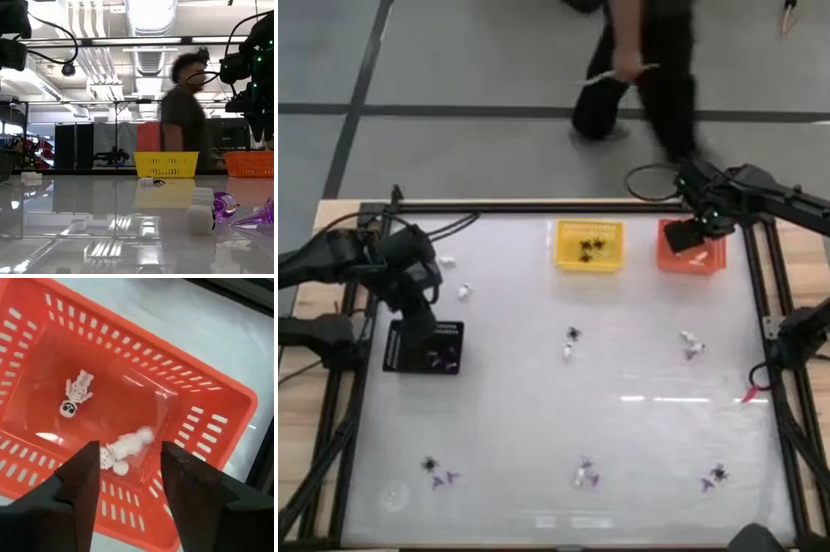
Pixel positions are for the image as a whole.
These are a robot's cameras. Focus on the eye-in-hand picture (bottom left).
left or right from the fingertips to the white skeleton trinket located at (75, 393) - left
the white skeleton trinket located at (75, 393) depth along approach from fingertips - 72 mm
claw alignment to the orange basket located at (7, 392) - left by 82 mm, then up by 11 mm
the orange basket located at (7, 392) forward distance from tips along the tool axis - 66 mm
